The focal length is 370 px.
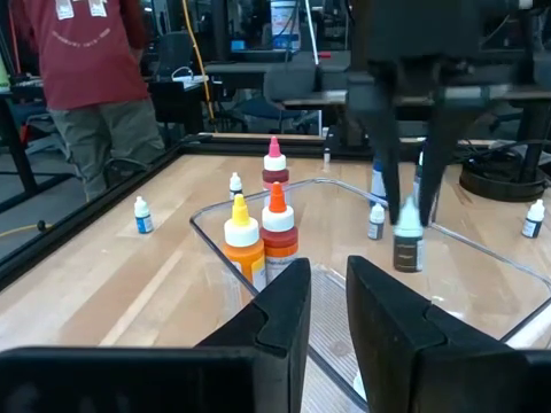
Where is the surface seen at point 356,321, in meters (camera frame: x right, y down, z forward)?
(0.020, 0.029, 0.092)

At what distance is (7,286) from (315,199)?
1.305 feet

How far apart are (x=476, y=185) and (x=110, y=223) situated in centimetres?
54.9

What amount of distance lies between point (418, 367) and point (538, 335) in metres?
0.333

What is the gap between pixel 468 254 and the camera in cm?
42.3

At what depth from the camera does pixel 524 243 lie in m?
0.437

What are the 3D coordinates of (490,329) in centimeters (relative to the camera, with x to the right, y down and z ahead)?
(19.0, 10.9, 31.4)

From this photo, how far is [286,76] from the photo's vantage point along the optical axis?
23.3cm

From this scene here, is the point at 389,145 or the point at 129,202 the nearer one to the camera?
the point at 389,145

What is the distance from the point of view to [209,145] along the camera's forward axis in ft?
2.696

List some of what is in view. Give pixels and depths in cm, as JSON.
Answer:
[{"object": "yellow bottle", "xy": [241, 234], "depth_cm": 30.1}]

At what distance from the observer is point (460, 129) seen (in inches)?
8.11

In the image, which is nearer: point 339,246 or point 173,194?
point 339,246

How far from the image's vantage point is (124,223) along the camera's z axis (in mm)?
524

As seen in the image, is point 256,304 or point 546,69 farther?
point 546,69

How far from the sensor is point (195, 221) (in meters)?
0.522

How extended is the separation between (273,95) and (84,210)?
401 millimetres

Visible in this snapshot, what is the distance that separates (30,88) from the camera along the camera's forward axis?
6.552 ft
